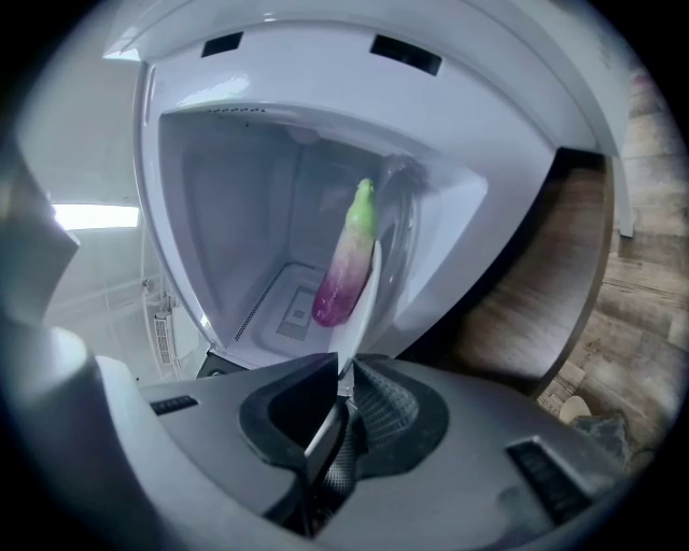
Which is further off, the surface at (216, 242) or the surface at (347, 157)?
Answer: It's the surface at (347, 157).
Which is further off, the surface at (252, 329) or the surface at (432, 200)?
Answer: It's the surface at (252, 329).
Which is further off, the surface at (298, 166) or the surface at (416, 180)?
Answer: It's the surface at (298, 166).
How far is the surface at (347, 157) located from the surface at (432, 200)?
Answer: They're about 23.0 cm apart.
